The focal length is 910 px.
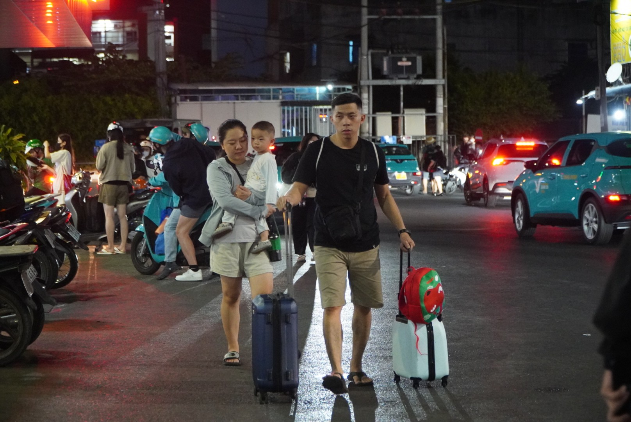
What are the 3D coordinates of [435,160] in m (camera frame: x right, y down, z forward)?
(3.77, -1.58, 28.58)

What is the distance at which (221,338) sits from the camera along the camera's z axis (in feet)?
24.9

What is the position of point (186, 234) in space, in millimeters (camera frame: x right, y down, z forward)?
(-1483, 271, 10391)

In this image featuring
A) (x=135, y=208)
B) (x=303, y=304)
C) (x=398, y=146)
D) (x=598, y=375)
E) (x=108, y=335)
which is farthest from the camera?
(x=398, y=146)

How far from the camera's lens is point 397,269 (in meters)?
11.6

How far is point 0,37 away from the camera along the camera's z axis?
13.3 m

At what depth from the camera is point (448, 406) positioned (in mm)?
5516

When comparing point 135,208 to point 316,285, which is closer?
point 316,285

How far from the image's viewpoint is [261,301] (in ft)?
18.6

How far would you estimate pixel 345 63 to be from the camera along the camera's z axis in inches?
2167

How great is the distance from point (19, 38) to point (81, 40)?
0.88 metres

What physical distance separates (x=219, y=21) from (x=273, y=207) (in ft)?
172

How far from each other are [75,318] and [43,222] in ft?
4.84

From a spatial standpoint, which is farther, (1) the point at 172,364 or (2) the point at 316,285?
(2) the point at 316,285

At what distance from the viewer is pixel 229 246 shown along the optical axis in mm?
6426

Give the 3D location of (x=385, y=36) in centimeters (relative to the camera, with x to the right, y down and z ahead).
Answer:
(430, -1067, 5538)

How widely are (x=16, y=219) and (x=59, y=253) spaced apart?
1520 millimetres

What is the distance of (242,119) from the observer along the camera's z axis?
3888cm

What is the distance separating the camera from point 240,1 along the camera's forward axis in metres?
57.8

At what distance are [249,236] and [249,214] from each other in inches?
6.3

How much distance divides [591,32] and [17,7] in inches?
2052

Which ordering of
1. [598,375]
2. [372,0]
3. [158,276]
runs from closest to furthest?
1. [598,375]
2. [158,276]
3. [372,0]

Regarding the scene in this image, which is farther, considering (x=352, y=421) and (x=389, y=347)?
(x=389, y=347)
